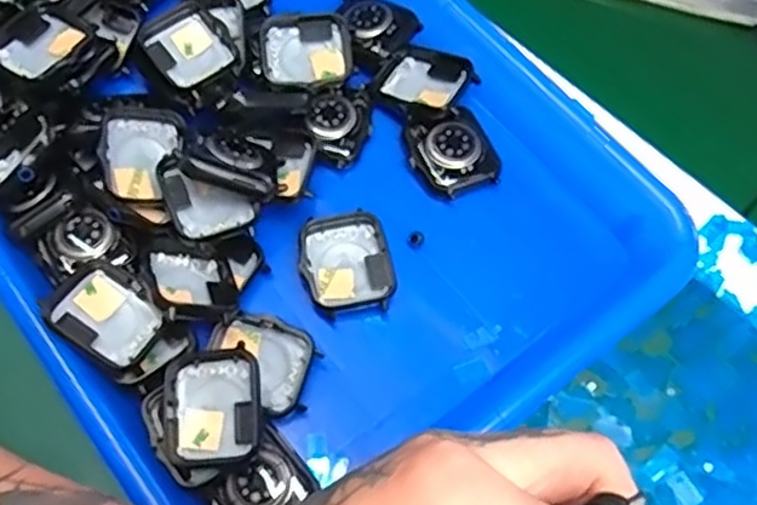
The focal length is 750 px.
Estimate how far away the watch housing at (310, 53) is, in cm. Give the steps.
Opposite edges: (257, 52), (352, 52)
Real size ≈ 4.5 cm
Size in the image = 352 - 257 = 95 px
Distance = focal length · real size / size in the image = 750 · 4.5 / 95 = 35.5 cm
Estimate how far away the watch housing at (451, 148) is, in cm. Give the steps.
Opposite edges: (417, 113), (450, 199)
Real size ≈ 4.3 cm
Size in the image = √((450 - 417)² + (199 - 113)²) = 92 px
Distance = focal length · real size / size in the image = 750 · 4.3 / 92 = 35.1 cm
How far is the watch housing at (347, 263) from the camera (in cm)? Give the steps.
Opposite edges: (347, 214), (347, 311)
Real size ≈ 4.3 cm
Size in the image = 311 - 214 = 97 px
Distance = focal length · real size / size in the image = 750 · 4.3 / 97 = 33.2 cm
